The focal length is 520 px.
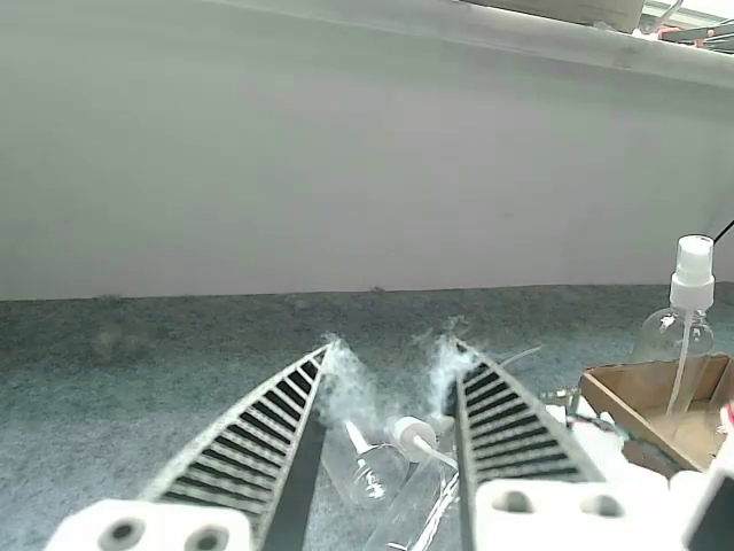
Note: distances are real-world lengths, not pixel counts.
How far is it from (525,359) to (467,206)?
0.17 meters

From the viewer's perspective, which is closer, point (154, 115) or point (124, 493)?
point (124, 493)

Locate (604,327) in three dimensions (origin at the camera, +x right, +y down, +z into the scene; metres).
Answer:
(0.242, 0.053, 0.528)

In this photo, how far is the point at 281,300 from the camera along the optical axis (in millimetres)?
493

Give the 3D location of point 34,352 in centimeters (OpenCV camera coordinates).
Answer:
(-24.0, 5.6, 37.5)

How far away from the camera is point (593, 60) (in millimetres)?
486

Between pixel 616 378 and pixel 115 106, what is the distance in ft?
1.39

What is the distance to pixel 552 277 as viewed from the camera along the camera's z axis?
0.61 metres

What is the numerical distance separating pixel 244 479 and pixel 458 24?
1.393ft

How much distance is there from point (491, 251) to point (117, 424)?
39.8 cm

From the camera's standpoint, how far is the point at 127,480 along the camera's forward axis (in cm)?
28.3

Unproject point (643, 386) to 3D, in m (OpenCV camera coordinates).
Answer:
(0.188, 0.075, 0.353)

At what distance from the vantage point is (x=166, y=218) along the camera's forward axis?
44.4 centimetres

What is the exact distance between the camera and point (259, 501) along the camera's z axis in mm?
85

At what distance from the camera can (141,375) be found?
14.37 inches

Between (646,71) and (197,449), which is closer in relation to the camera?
(197,449)

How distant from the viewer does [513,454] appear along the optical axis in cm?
9.3

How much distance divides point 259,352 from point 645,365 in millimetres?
278

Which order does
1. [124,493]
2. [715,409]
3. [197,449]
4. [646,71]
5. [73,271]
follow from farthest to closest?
[646,71], [73,271], [715,409], [124,493], [197,449]

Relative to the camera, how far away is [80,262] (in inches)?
17.23

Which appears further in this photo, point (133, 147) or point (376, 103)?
point (376, 103)

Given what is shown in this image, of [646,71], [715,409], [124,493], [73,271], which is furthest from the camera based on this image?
[646,71]

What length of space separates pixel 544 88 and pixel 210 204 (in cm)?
33.2
